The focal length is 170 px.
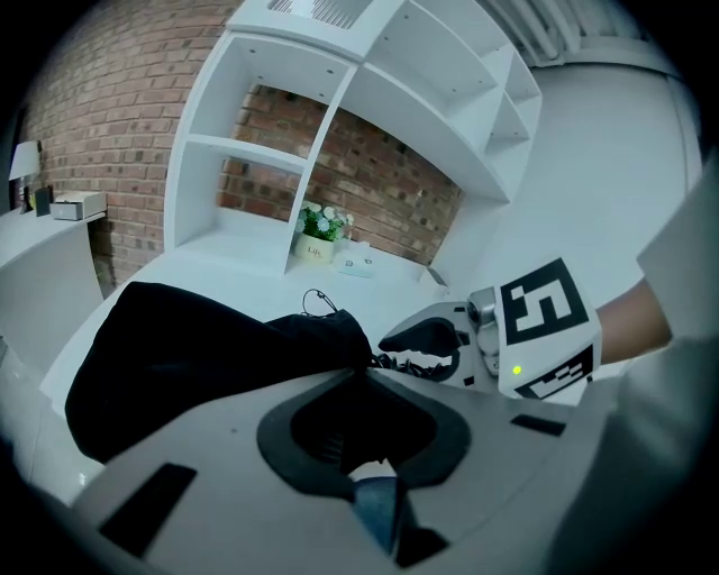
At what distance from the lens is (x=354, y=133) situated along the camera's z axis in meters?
0.50

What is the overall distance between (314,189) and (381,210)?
29.6 centimetres

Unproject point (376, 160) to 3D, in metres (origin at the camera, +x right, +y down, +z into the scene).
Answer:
(0.070, -0.501, 0.578)

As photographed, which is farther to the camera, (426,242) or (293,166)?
(426,242)

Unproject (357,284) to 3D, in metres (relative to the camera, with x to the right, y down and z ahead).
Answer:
(-0.004, -0.005, 0.517)

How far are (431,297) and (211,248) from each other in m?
0.80

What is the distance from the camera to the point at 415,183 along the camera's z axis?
0.67 metres

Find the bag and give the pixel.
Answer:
(190, 348)

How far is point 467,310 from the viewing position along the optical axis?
13.5 centimetres

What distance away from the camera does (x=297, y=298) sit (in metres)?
0.34

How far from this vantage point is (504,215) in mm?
538

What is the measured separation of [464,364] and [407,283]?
631 millimetres

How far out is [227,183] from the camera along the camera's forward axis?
0.45 m

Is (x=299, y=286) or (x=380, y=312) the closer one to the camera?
(x=299, y=286)

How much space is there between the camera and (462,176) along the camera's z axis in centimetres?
56.4

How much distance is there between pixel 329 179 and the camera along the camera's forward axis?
0.57m

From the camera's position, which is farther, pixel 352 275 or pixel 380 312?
pixel 352 275

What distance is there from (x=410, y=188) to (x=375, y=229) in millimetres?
249
